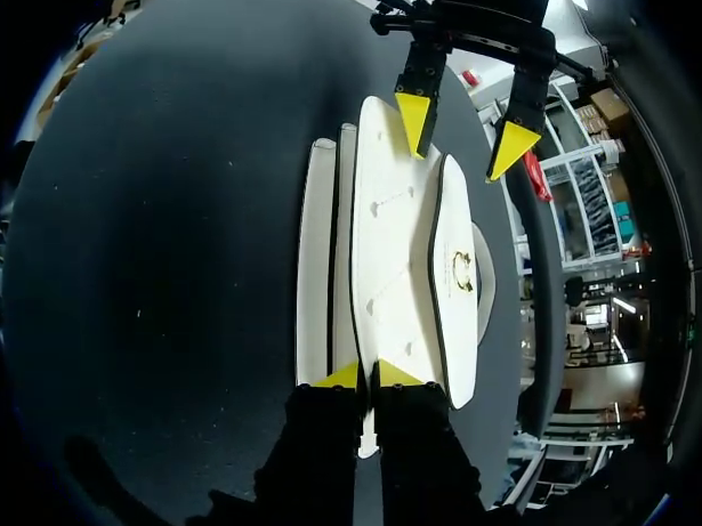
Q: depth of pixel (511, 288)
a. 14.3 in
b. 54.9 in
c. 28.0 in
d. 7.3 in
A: a
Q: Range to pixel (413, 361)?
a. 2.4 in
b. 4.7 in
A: b
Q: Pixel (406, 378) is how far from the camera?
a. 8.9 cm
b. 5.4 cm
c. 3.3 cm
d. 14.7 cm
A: a
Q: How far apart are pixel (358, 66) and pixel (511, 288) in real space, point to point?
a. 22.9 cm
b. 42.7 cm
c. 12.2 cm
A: b
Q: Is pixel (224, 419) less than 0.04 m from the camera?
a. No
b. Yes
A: a
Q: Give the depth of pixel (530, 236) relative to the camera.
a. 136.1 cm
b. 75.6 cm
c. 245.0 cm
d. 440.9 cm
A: b
